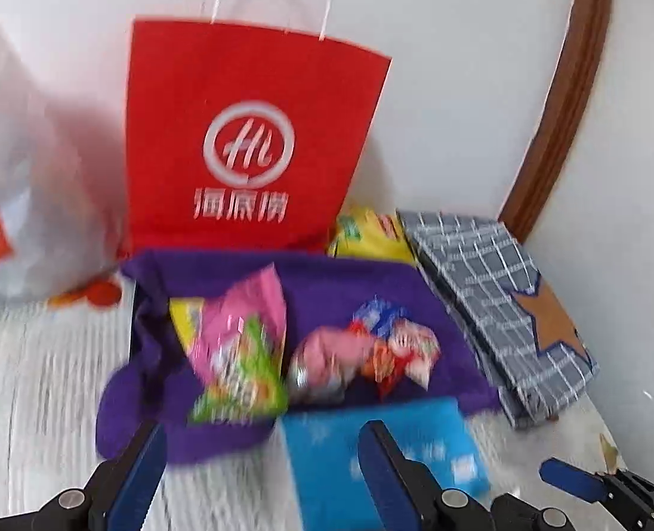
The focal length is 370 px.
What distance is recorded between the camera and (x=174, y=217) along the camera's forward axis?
0.343m

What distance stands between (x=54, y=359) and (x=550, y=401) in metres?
0.525

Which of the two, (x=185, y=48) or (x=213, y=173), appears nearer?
(x=185, y=48)

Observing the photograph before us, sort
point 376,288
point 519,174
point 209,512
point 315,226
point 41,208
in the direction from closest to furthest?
point 209,512 < point 41,208 < point 315,226 < point 376,288 < point 519,174

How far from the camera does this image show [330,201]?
394 mm

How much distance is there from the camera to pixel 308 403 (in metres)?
0.288

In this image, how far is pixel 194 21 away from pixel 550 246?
2.318 feet

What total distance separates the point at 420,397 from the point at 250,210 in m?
0.252

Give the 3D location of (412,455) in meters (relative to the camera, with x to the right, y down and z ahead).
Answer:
(0.063, 0.125, 0.222)

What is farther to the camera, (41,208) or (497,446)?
(497,446)

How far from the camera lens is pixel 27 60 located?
10.06 inches

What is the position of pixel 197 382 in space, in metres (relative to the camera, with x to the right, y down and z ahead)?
(-0.107, 0.096, 0.279)

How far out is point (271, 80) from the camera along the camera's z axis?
0.292 meters

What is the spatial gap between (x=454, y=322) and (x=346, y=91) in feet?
0.885

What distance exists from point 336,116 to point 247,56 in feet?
0.330

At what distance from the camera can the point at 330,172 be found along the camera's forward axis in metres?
0.372

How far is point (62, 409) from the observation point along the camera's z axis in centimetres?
21.7

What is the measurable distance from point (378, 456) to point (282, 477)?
139 mm

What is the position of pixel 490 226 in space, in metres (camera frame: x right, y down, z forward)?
(0.281, -0.076, 0.586)

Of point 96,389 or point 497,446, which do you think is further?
point 497,446

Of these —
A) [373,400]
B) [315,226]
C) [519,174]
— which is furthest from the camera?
[519,174]

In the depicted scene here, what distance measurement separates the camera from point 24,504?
0.475 feet

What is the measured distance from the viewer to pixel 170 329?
1.002ft
